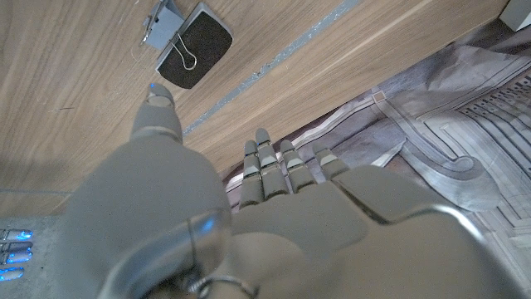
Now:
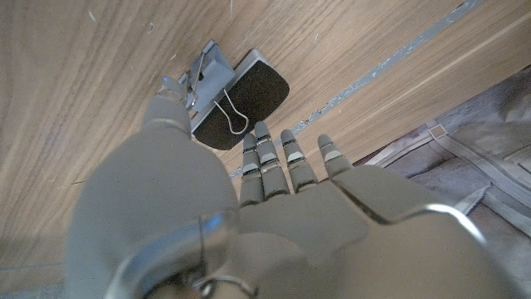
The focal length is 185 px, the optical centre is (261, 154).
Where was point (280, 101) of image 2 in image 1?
[224, 48]
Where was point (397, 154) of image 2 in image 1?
[346, 114]
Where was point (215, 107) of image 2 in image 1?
[173, 48]
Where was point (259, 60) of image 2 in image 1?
[203, 11]
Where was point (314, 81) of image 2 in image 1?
[258, 36]
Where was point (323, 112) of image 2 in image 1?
[272, 66]
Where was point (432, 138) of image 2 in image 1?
[374, 102]
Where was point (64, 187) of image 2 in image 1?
[54, 111]
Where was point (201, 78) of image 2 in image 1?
[156, 20]
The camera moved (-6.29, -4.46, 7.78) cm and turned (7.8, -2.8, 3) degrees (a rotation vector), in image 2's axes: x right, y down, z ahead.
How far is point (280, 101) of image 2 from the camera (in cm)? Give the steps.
In image 1: (224, 48)
Lens distortion: small, but non-square pixels can throw off triangulation
Depth: about 19.7 cm
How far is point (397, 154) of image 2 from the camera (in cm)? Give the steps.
In image 1: (346, 114)
Lens distortion: small
With the camera's turn undone = (346, 114) rotated by (-7.8, 2.8, -3) degrees = (354, 135)
Parallax in x = 354 - 397 = -43 px
Pixels from centre = 354 - 261 = 93 px
Depth = (focal length * move right - pixels from centre * move ahead) / parallax = (185 * (-6.29) - 93 * 7.78) / (-43) = (-1163.65 - 723.54) / (-43) = -1887.19 / (-43) = 43.9 cm
